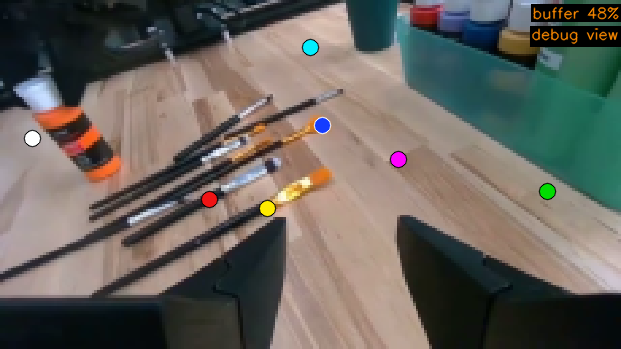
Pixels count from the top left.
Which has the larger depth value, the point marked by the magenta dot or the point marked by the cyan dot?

When the point marked by the magenta dot and the point marked by the cyan dot are compared by camera distance, the farther is the point marked by the cyan dot.

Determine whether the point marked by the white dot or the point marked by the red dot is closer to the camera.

Comparing the point marked by the white dot and the point marked by the red dot, the smaller distance from the camera belongs to the point marked by the red dot.

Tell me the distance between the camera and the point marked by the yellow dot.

The distance from the camera to the point marked by the yellow dot comes out to 23.7 centimeters.

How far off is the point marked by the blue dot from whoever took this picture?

Looking through the camera, the point marked by the blue dot is about 31.2 centimeters away.

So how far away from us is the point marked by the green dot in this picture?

From the lens, the point marked by the green dot is about 20.8 centimeters away.

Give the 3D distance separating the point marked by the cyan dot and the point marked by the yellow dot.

The distance separating the point marked by the cyan dot and the point marked by the yellow dot is roughly 32.8 centimeters.

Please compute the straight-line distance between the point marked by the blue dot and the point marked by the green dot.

The distance from the point marked by the blue dot to the point marked by the green dot is 19.1 centimeters.

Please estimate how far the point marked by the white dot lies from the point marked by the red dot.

Measured in 3D, the distance from the point marked by the white dot to the point marked by the red dot is 33.8 centimeters.

